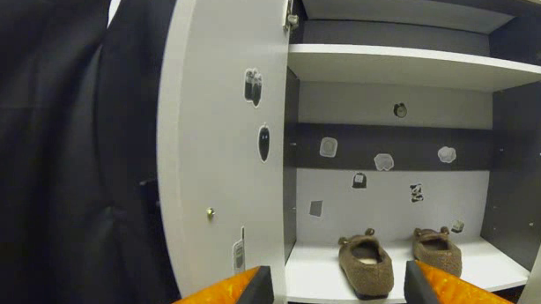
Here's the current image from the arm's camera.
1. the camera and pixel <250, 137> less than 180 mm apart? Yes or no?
no
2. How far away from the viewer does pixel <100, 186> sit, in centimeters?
96.0
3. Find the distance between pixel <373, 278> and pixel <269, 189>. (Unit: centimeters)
25.8
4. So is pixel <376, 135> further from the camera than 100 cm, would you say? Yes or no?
no
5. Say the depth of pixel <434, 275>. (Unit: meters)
0.112
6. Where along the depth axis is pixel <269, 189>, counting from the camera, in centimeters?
38.0
